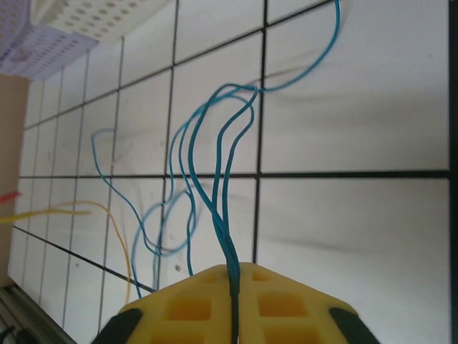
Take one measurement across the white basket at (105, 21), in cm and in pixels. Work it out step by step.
Physical span: about 10.9 cm
Edge pixels: (31, 21), (144, 21)
Apparent span = 144 - 31 = 113 px
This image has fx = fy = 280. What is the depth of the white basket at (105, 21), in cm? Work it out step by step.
Distance = focal length * physical span / apparent span = 280 * 10.9 / 113 = 27.0 cm
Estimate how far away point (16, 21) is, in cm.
31.4
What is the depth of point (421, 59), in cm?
12.7
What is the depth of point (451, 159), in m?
0.117
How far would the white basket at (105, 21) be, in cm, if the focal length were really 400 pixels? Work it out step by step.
Distance = focal length * physical span / apparent span = 400 * 10.9 / 113 = 38.6 cm
